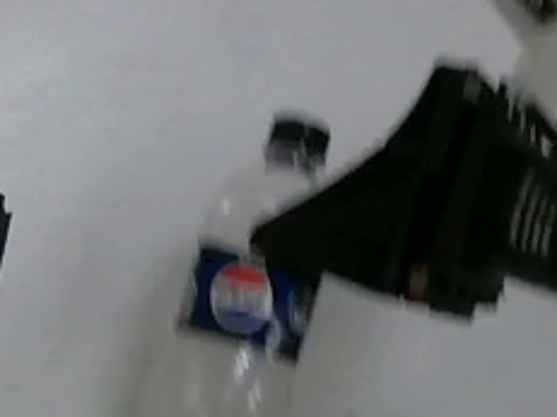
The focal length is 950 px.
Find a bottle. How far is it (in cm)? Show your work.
Location: (230, 357)
Endpoints: (192, 276), (312, 305)
Size in pixels = √((312 − 192)² + (305 − 276)²) = 123 px
Real size ≈ 5.6 cm
Distance from the camera = focal length × real size / size in pixels = 950 × 5.6 / 123 = 43.3 cm
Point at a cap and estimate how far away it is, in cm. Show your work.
Location: (295, 131)
Endpoints: (271, 129), (329, 144)
Size in pixels = √((329 − 271)² + (144 − 129)²) = 60 px
Real size ≈ 3.1 cm
Distance from the camera = focal length × real size / size in pixels = 950 × 3.1 / 60 = 49.1 cm
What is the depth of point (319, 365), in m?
0.529
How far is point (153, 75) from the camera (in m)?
0.546
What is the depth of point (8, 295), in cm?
46.5
